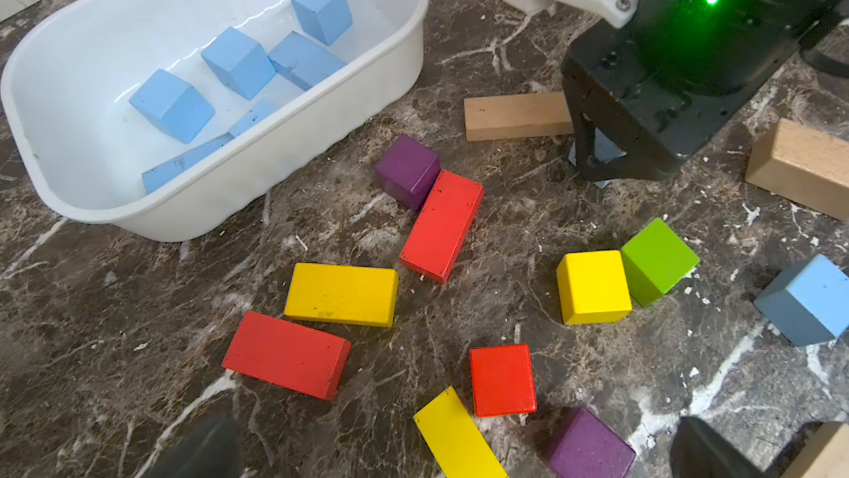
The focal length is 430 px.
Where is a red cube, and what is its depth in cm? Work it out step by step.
Location: (502, 375)
Endpoints: (472, 383), (532, 378)
Span in the image = √((532 − 472)² + (383 − 378)²) = 60 px
Physical span ≈ 2.9 cm
Distance from the camera = focal length × physical span / span in the image = 430 × 2.9 / 60 = 20.8 cm
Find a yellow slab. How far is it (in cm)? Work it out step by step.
Location: (472, 469)
Endpoints: (440, 466), (484, 439)
Span in the image = √((484 − 440)² + (466 − 439)²) = 52 px
Physical span ≈ 2.4 cm
Distance from the camera = focal length × physical span / span in the image = 430 × 2.4 / 52 = 19.8 cm
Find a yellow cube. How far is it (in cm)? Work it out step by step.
Location: (587, 276)
Endpoints: (559, 291), (626, 283)
Span in the image = √((626 − 559)² + (291 − 283)²) = 67 px
Physical span ≈ 3.4 cm
Distance from the camera = focal length × physical span / span in the image = 430 × 3.4 / 67 = 21.8 cm
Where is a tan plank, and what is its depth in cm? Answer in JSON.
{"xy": [502, 117], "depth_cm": 28.9}
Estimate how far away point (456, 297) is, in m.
0.26
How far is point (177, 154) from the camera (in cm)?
30.2
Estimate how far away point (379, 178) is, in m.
0.27
